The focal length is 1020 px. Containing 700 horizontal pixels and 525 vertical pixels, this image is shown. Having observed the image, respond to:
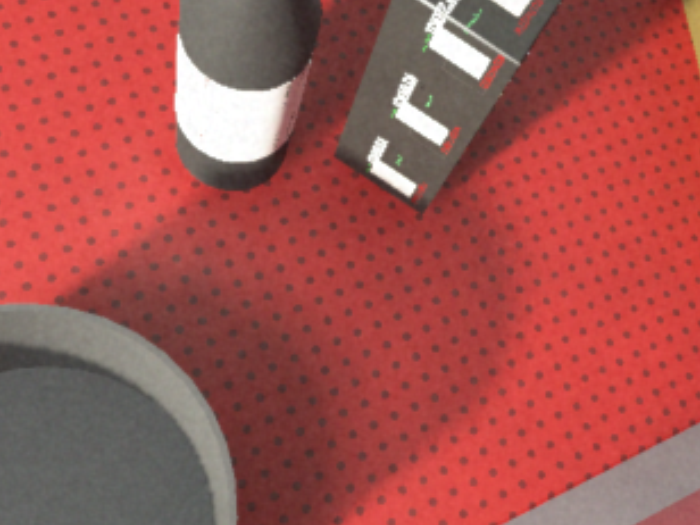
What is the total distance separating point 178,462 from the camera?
19.89 inches

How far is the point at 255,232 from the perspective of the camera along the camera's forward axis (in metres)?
0.552

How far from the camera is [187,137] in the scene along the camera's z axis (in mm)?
521

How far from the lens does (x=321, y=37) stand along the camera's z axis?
59.7cm

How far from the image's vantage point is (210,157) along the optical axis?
1.714ft

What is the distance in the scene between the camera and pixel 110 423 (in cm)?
50.6

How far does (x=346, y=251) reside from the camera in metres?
0.558
